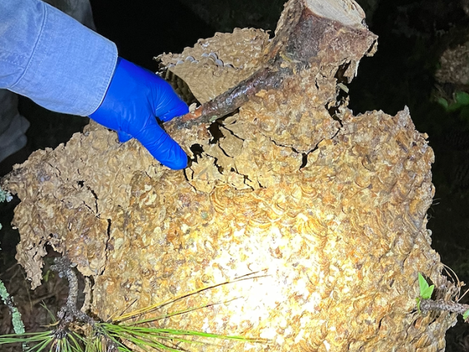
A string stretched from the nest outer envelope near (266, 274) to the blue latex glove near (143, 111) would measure 10.1 inches.
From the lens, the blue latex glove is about 34.9 inches away.
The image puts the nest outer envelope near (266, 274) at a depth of 32.2 inches.
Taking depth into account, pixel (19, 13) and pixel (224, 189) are 12.4 inches apart.
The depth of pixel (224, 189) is 33.5 inches.
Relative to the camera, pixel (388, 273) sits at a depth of 32.2 inches.
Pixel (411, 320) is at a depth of 32.6 inches.
